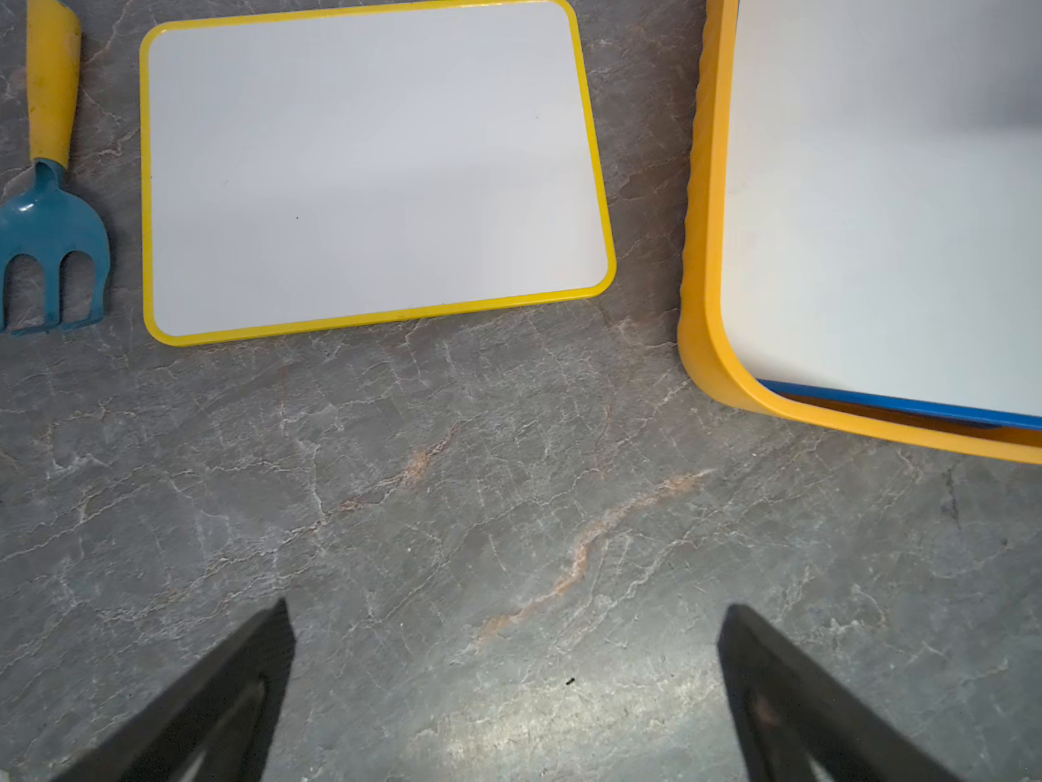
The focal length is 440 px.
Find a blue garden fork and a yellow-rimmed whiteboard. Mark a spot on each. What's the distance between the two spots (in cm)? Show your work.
Blue garden fork: pixel (47, 223), depth: about 27.2 cm
Yellow-rimmed whiteboard: pixel (372, 161), depth: about 29.3 cm
Gap in the image plane: about 20.2 cm
Depth gap = 29.3 - 27.2 = 2.1 cm
Total distance = sqrt(gap in the image plane^2 + depth gap^2) = sqrt(20.2^2 + 2.1^2) = 20.3 cm
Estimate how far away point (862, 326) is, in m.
0.280
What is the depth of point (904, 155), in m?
0.298
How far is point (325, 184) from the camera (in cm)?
28.9
